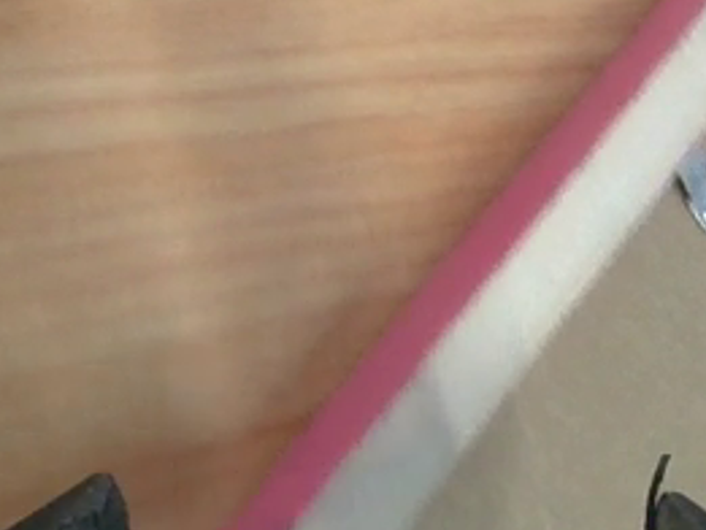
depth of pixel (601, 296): 19.6 cm
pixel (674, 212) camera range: 20.5 cm
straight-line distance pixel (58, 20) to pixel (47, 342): 4.4 cm
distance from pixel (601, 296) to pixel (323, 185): 5.2 cm
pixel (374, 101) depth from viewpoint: 18.7 cm
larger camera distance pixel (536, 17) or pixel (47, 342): pixel (536, 17)
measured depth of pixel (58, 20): 16.3 cm
